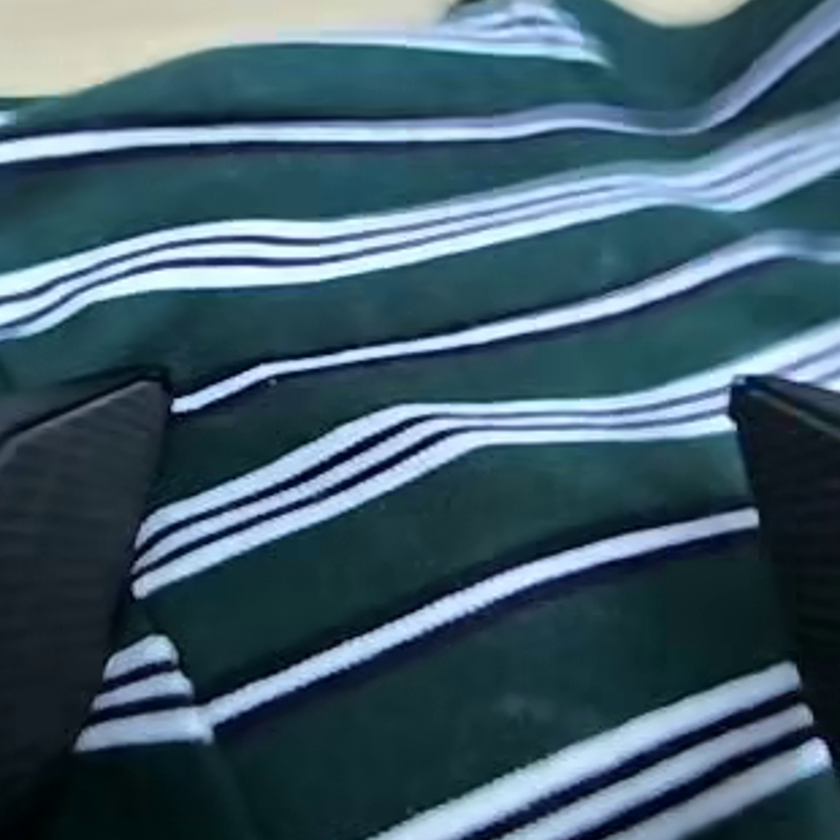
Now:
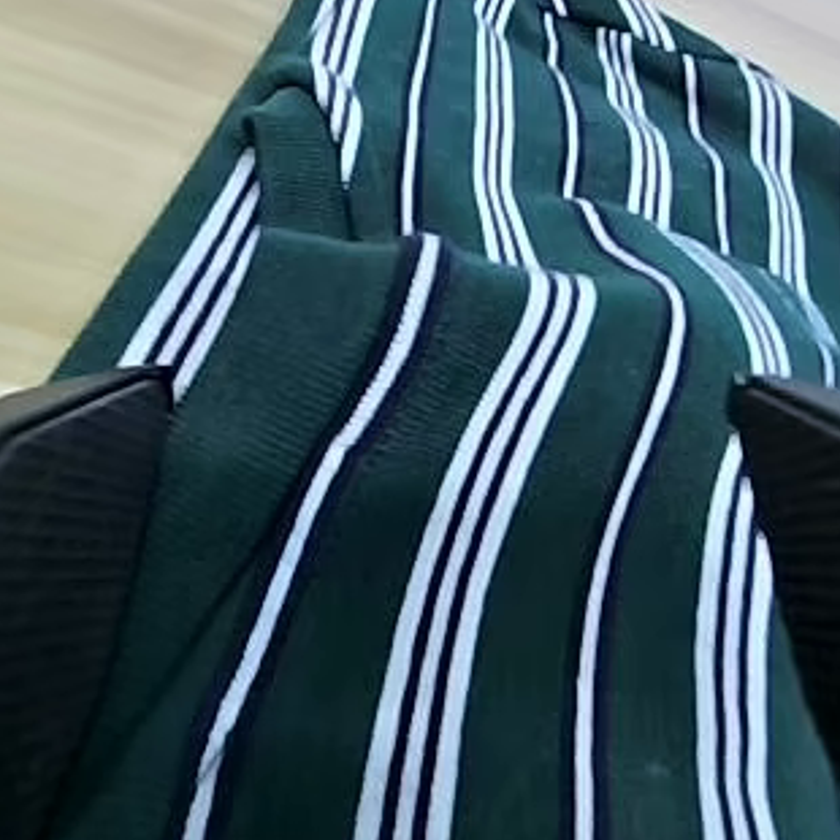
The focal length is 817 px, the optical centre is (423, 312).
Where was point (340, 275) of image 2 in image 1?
moved
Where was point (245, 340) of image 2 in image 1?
moved
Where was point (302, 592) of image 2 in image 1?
moved
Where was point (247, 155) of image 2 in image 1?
moved
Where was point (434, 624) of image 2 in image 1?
moved
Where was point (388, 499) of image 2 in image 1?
moved
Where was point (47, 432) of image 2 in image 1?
on the gripper
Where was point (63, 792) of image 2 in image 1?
on the gripper
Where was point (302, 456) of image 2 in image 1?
moved
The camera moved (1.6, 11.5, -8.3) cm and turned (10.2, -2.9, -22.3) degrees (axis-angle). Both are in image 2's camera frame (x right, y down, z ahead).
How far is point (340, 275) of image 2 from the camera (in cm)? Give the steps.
Same point in image 1: it moved, so can't triangulate
Depth ≈ 12.1 cm
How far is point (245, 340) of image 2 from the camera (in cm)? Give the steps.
Same point in image 1: it moved, so can't triangulate
Depth ≈ 11.3 cm
